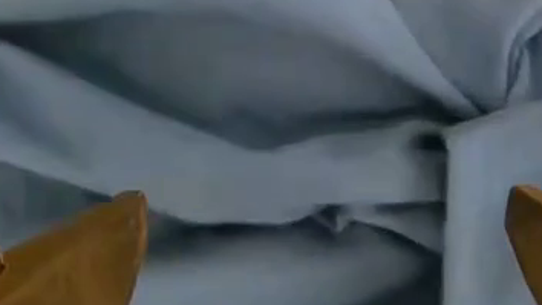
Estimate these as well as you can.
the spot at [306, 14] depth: 13.4 cm
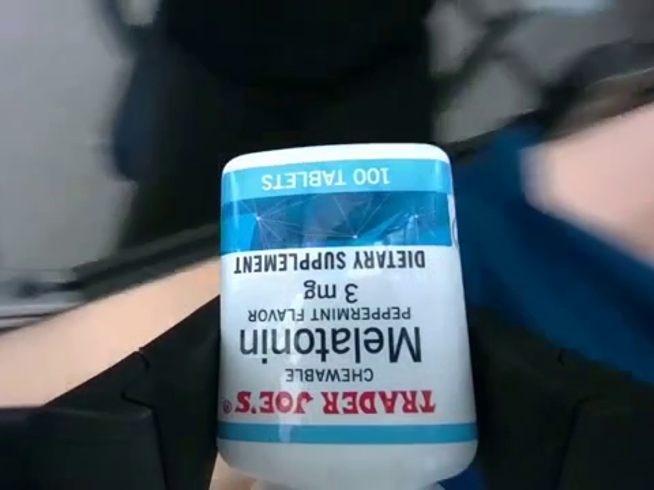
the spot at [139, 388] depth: 6.0 cm
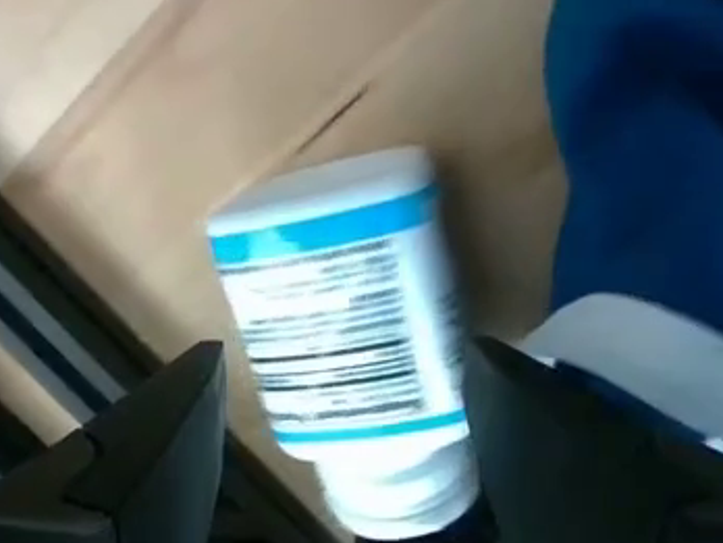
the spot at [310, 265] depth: 14.3 cm
